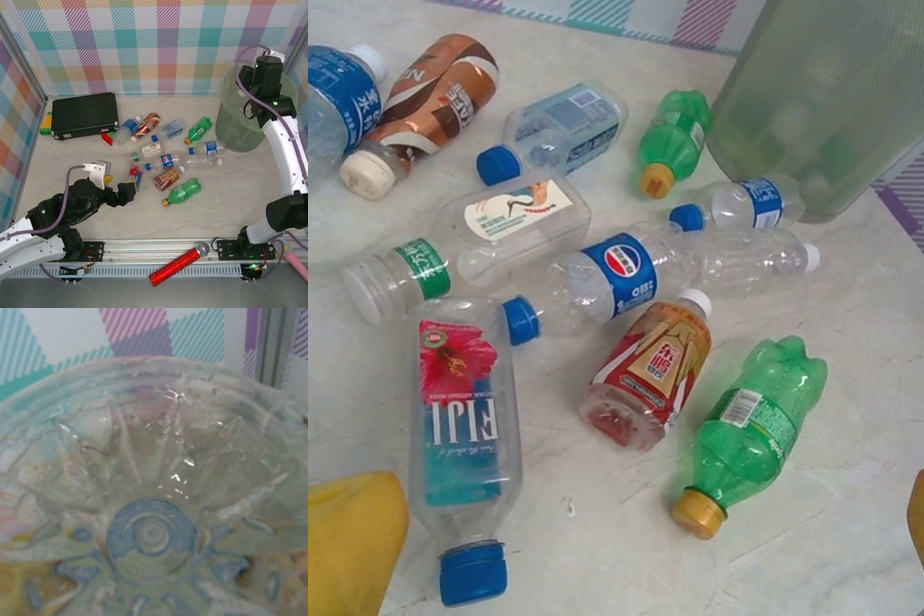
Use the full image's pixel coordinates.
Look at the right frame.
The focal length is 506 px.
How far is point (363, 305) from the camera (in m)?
0.293
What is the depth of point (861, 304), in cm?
55.8
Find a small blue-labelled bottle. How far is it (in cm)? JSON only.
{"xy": [743, 205], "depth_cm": 47.4}
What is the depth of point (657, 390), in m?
0.309
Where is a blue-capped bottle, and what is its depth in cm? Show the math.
Pixel: (461, 436)
Opposite edges: (410, 450), (521, 450)
Apparent size = 521 − 410 = 111 px
Actual size ≈ 5.4 cm
Distance from the camera = focal length × actual size ÷ apparent size = 506 × 5.4 ÷ 111 = 24.6 cm
